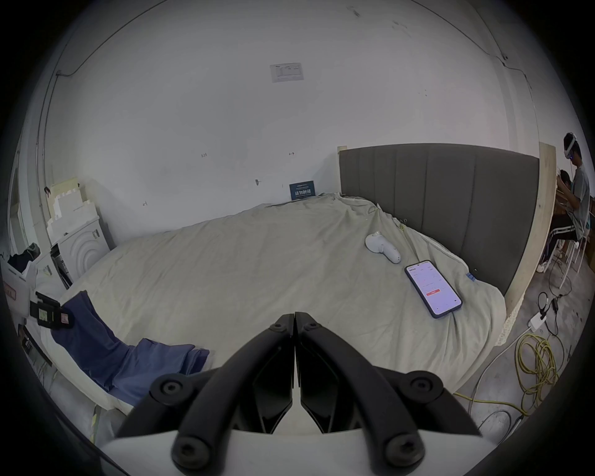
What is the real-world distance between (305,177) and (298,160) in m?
0.127

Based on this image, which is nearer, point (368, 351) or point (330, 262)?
point (368, 351)

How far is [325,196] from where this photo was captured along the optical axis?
111.8 cm

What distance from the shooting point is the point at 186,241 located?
80.4 cm

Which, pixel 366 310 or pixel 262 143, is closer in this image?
pixel 366 310

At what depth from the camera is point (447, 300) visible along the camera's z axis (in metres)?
0.263

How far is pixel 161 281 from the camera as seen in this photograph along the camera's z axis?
0.484 metres

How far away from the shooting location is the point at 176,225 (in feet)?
3.885

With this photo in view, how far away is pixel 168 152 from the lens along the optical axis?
967 mm

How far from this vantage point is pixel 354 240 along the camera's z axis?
0.537 metres

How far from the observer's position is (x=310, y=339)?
73 millimetres

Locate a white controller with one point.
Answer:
[381,247]

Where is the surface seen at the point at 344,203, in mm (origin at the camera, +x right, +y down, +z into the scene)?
(236, -177, 859)

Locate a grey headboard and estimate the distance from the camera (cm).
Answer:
[435, 199], 38.0 cm

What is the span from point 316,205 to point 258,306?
0.684m

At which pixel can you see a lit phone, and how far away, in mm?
[431,289], 302 mm

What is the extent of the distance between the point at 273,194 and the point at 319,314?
1031mm

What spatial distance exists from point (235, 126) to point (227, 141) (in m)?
0.116

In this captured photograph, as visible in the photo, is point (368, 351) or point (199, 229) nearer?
point (368, 351)

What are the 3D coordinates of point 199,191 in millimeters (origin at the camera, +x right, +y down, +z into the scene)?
(-714, -344, 1125)
